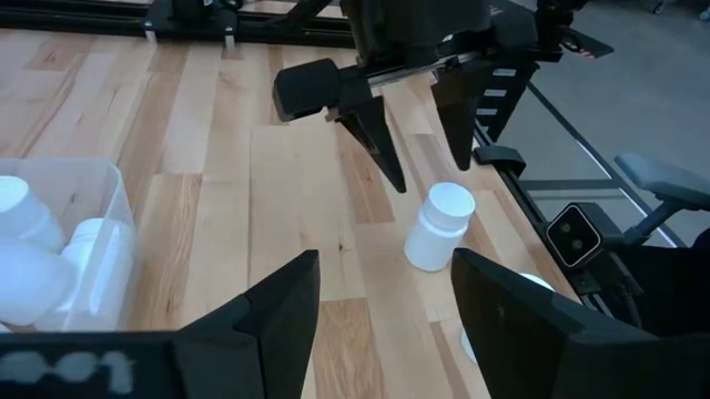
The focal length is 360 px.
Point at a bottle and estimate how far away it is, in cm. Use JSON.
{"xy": [447, 210], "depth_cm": 25.9}
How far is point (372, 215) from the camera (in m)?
0.340
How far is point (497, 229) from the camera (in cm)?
35.0
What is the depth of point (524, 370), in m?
0.068
